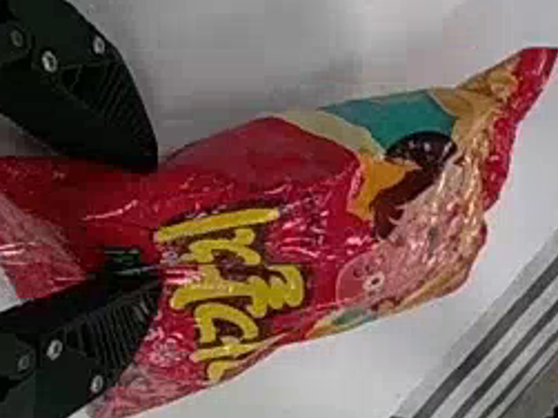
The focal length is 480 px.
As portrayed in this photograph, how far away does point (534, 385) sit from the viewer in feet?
18.628

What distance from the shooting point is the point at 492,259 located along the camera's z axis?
1.620 ft

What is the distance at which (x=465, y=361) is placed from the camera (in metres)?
3.407

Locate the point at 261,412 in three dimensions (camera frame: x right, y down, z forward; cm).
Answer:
(-1.3, 16.1, 38.4)

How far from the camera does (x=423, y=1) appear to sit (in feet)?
0.834

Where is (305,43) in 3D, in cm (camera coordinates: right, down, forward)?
(1.3, -8.1, 23.4)

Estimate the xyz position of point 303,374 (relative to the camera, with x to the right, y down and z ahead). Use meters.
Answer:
(0.020, 0.134, 0.390)

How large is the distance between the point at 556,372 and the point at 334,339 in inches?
266.61

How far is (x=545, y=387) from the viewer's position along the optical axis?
19.469ft

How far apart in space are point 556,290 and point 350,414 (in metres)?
4.023

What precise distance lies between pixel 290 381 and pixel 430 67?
10.08 inches

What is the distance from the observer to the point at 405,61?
0.273 meters

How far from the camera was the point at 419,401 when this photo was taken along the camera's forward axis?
3.241 m

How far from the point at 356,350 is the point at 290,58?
281 mm

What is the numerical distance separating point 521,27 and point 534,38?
2.5 centimetres

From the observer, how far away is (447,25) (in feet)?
0.896

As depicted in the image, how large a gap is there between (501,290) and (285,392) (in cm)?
31.3

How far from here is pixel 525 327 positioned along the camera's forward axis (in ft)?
12.756
